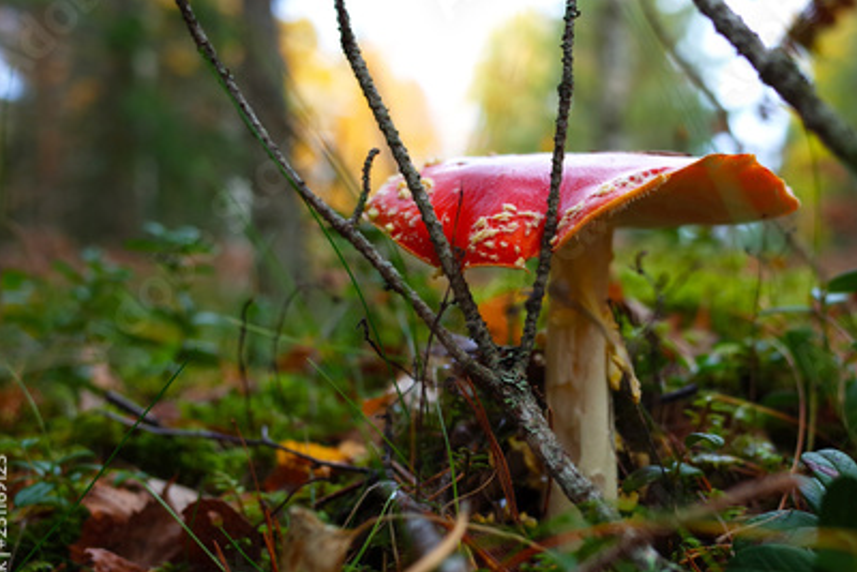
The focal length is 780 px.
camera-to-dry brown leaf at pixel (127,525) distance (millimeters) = 285
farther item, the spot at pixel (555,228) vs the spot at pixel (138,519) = spot at pixel (138,519)
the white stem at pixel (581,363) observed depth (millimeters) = 279
